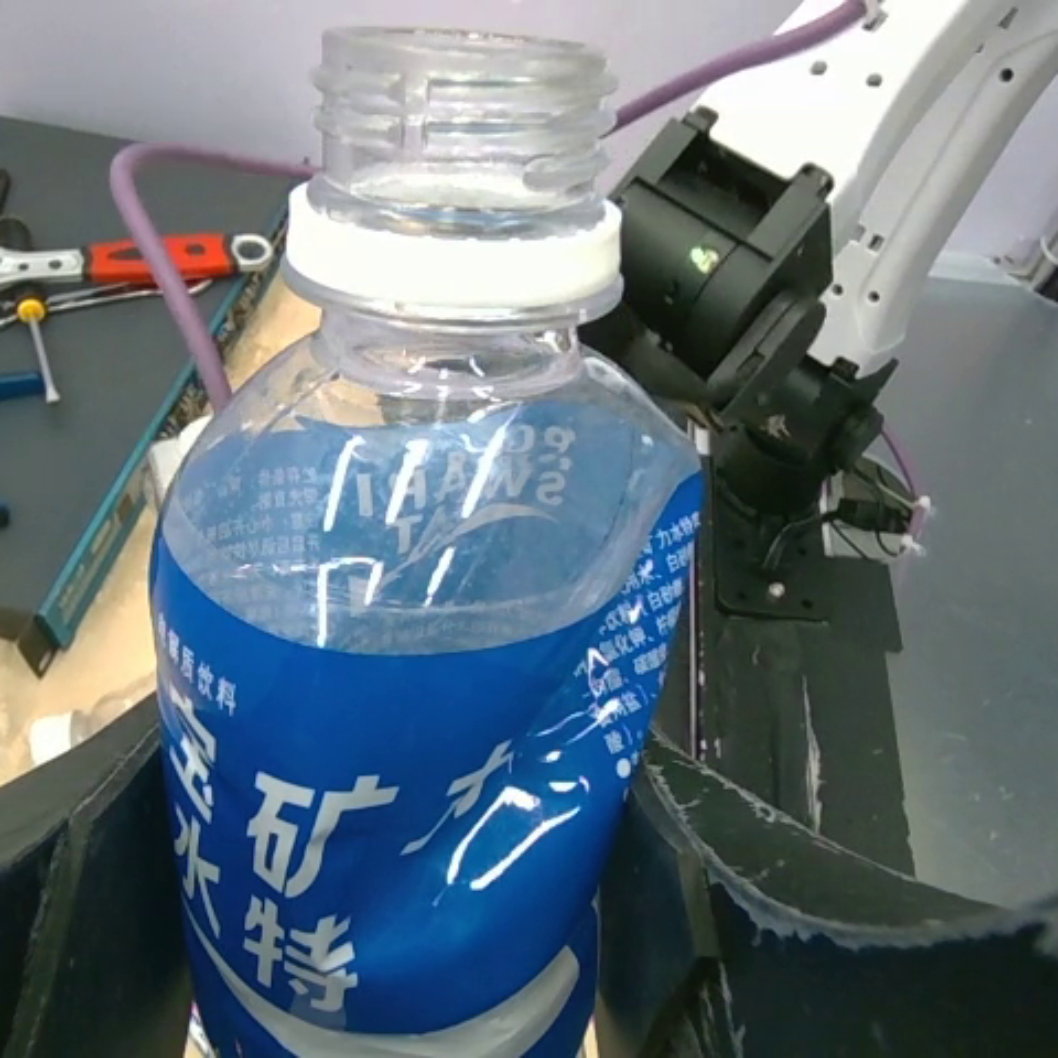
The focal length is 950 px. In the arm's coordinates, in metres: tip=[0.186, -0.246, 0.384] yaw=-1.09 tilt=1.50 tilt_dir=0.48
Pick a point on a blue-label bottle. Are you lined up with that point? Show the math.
Blue-label bottle: at (428, 662)
Spot straight below the gripper: (401, 690)
Offset right in the image ~ 0.006 m
Offset up in the image ~ -0.031 m (as if seen from straight overhead; perspective puts the point's pixel above the landing spot)
Image right, in the arm's axes = (cos(yaw), sin(yaw)) = (cos(-1.09), sin(-1.09)) = (0.462, -0.887)
Image up, in the arm's axes = (-sin(yaw), cos(yaw)) = (0.887, 0.462)
Move = offset right * image right + offset up * image up = 0.006 * (0.462, -0.887) + (-0.031) * (0.887, 0.462) = (-0.025, -0.020) m
Target = tip + move = (0.186, -0.246) + (-0.025, -0.020) = (0.161, -0.266) m
Length of the move = sqrt((-0.025)**2 + (-0.020)**2) = 0.032 m
Lined up (within 0.02 m)? 0.032 >= 0.02, so no
